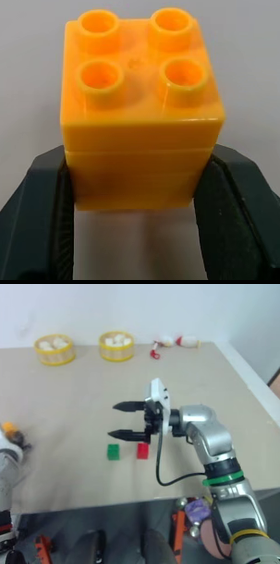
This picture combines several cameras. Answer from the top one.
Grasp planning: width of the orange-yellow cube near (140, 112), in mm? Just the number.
32

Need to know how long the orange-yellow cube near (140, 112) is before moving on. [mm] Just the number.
48

